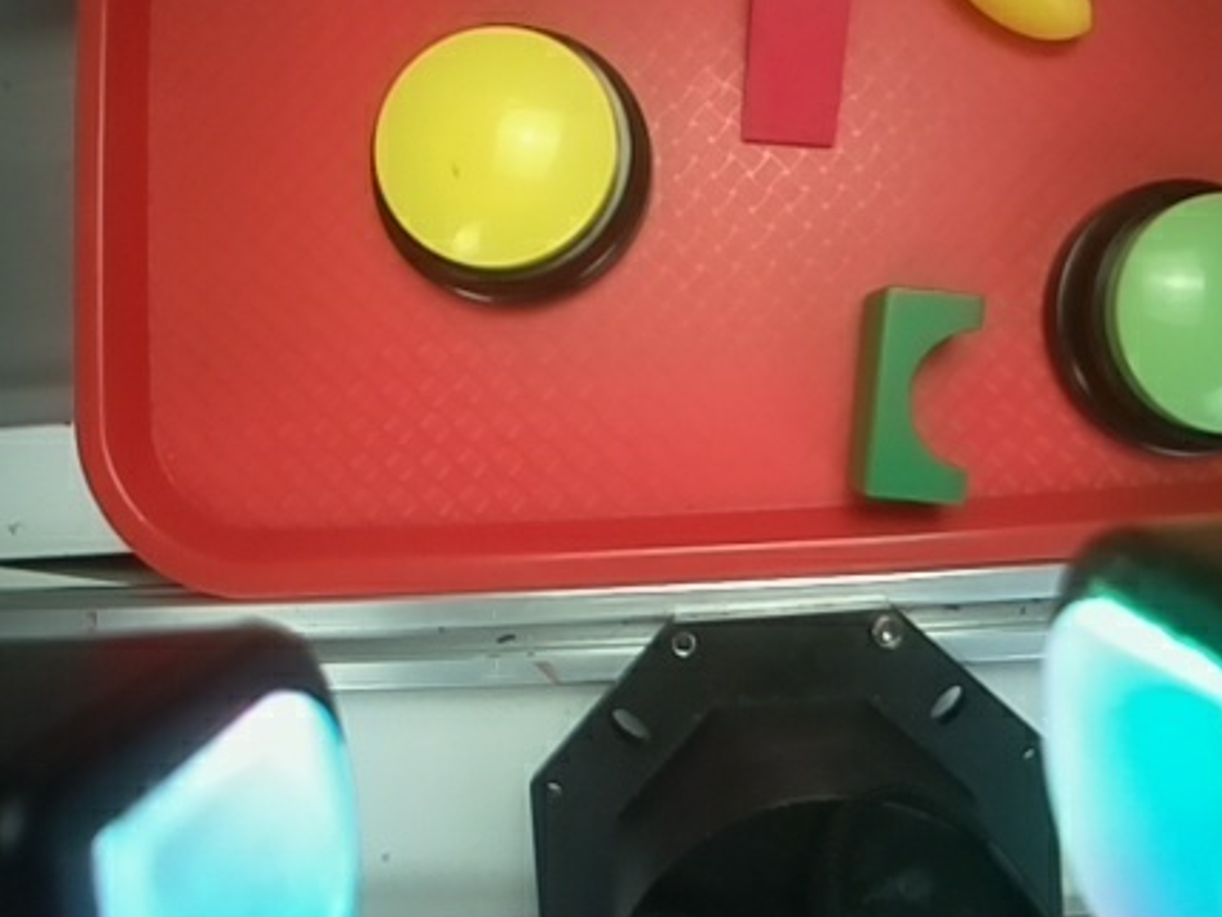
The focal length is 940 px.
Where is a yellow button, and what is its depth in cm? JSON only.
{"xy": [502, 143], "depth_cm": 26.0}
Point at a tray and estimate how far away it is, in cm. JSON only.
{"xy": [306, 422], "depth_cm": 29.1}
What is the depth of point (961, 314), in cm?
26.8
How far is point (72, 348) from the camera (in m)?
0.31
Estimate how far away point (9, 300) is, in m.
0.31
